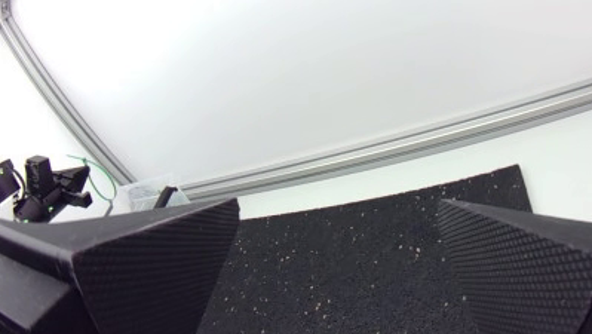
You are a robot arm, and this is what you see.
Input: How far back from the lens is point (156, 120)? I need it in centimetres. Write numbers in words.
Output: Seventy-four centimetres
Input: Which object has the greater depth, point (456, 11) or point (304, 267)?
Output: Point (304, 267)
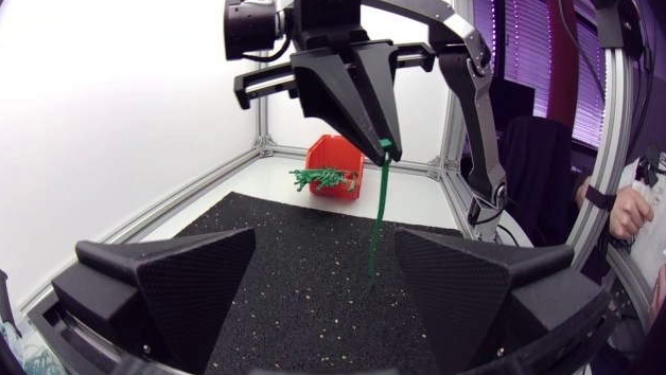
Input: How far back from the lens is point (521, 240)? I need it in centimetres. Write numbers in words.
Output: Forty-six centimetres
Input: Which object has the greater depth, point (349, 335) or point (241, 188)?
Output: Point (241, 188)
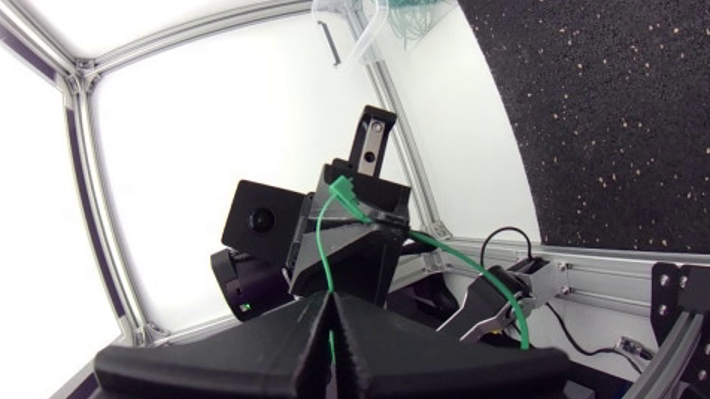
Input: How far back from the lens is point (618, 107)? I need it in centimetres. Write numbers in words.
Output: Thirty centimetres
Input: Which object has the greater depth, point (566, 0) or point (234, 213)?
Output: Point (566, 0)
